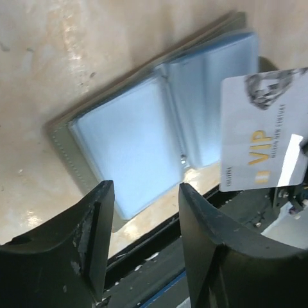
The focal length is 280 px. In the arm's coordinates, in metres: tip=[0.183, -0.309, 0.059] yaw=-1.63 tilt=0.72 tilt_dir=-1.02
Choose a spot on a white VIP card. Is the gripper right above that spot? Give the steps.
White VIP card: pixel (268, 125)
Spot straight below the gripper: (109, 162)
Error right in the picture ≈ 0.067 m
Error up in the picture ≈ 0.030 m
Picture right, in the arm's axes = (cos(yaw), sin(yaw)) = (cos(-1.63), sin(-1.63)) = (-0.059, -0.998)
Picture up, in the arm's axes = (-sin(yaw), cos(yaw)) = (0.998, -0.059)
Move = error right · picture right + error up · picture up = 0.067 · (-0.059, -0.998) + 0.030 · (0.998, -0.059) = (0.026, -0.069) m
Goal = tip + move = (0.183, -0.309) + (0.026, -0.069) = (0.209, -0.378) m
Length of the move = √(0.026² + (-0.069)²) = 0.074 m
Lined up (within 0.02 m)? 0.074 ≥ 0.02, so no
